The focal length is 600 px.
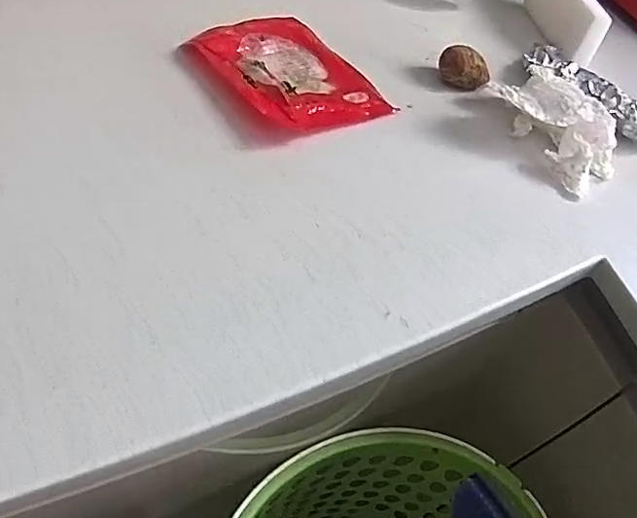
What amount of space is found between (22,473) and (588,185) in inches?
14.23

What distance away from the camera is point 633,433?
34.2cm

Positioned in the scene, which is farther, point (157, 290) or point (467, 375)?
point (467, 375)

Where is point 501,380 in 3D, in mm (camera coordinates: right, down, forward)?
(146, 91, 449)

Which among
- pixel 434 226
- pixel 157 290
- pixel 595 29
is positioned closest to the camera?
pixel 157 290

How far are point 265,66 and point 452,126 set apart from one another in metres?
0.121

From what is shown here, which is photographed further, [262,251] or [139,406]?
[262,251]

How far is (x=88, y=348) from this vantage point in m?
0.227

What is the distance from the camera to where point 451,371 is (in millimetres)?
439

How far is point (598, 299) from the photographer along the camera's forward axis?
345mm

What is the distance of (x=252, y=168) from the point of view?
30.5 cm

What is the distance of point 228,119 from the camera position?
0.325 m

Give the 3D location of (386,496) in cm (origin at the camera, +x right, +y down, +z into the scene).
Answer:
(6.3, 19.6, 47.6)

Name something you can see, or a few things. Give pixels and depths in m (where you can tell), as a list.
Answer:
- crumpled white tissue (559, 129): 0.352 m
- countertop (73, 231): 0.259 m
- foil wad (603, 99)
- flat red wrapper (287, 80): 0.351 m

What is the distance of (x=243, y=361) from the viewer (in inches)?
9.43

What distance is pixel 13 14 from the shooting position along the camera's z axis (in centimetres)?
35.8

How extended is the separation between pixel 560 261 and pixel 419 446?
0.555ft

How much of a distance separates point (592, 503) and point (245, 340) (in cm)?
31.2
